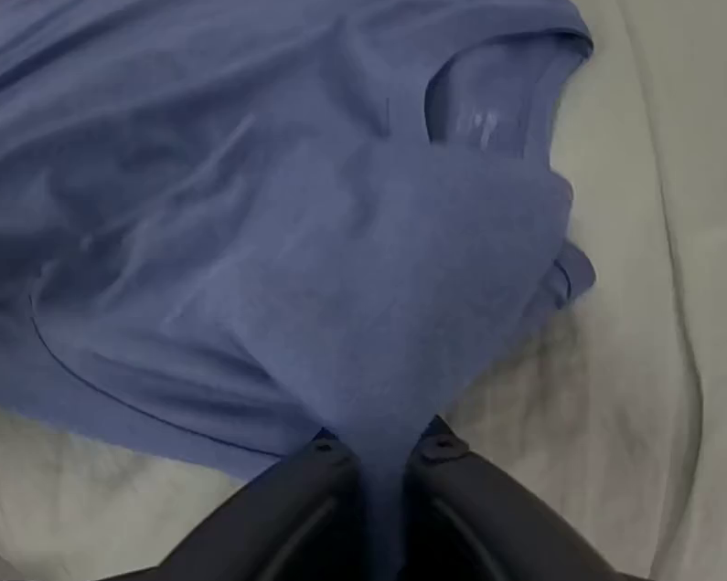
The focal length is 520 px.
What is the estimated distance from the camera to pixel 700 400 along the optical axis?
166mm

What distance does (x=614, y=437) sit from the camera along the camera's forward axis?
0.167 metres

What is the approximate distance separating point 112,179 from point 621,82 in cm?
28.3

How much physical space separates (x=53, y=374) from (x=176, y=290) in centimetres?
6.5

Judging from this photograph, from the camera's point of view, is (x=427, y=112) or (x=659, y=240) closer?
(x=659, y=240)

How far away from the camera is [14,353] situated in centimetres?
19.5

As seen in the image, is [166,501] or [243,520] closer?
[243,520]

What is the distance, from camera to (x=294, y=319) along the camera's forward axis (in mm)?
167

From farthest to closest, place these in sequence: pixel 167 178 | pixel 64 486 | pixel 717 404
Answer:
pixel 167 178 → pixel 64 486 → pixel 717 404

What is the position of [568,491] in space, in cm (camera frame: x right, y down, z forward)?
(6.8, 7.1, 16.2)

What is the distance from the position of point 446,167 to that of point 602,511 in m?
0.136

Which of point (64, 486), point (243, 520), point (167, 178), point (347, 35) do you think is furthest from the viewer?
point (347, 35)

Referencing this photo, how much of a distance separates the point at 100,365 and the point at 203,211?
79 mm

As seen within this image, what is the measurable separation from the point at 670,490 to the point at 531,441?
0.177ft

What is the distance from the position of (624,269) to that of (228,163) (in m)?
0.185

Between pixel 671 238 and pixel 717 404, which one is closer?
pixel 717 404

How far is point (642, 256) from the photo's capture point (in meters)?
0.198

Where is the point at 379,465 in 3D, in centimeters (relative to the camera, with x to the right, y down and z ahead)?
(0.3, 3.3, 9.5)

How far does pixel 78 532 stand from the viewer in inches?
7.14

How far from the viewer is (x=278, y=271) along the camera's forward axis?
17.8cm

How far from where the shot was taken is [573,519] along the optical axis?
0.157 meters

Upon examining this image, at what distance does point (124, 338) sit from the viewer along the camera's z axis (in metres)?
0.187

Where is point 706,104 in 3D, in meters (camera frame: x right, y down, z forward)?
(0.189, -0.096, 0.230)
